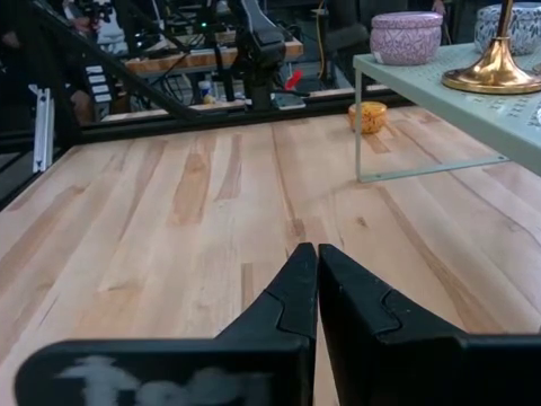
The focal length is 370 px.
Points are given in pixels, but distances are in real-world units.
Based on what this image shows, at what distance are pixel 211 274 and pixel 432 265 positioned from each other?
7.70 inches

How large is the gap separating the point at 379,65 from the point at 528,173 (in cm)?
25.1

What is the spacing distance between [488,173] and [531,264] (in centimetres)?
17.4

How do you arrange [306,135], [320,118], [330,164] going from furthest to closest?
[320,118] → [306,135] → [330,164]

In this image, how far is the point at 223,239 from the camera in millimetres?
382

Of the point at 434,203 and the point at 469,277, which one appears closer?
the point at 469,277

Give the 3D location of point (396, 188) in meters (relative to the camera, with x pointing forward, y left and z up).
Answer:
(0.429, -0.149, 0.017)

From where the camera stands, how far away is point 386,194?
42.1 centimetres

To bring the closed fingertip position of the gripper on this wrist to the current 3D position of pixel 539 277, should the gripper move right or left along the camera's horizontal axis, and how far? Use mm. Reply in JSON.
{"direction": "right", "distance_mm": 202}

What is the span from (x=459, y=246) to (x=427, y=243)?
0.028m

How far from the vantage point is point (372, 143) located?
0.552 meters

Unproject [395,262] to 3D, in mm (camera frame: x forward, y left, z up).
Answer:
(321, -111, -52)

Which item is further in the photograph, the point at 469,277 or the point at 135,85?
the point at 135,85

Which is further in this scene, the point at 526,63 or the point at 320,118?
the point at 320,118

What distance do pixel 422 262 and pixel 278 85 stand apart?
0.490 meters

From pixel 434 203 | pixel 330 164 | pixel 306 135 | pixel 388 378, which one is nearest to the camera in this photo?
pixel 388 378

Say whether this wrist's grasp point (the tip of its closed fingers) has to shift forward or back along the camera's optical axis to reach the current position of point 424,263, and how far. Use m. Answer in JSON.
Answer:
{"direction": "forward", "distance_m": 0.207}

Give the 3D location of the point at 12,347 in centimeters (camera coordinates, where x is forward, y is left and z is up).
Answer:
(28.8, 19.7, -11.1)

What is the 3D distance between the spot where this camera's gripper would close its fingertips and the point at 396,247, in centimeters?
25.2

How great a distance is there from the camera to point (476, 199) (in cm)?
39.3

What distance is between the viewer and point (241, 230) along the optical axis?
39.0 cm

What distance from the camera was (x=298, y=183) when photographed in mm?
470

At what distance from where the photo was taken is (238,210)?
0.428 metres

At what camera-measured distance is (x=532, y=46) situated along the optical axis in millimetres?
320

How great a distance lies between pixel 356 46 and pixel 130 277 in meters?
0.421

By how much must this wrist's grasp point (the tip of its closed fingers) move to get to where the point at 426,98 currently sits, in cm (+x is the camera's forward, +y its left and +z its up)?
(13.5, -9.1, 8.9)

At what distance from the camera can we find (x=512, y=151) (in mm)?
168
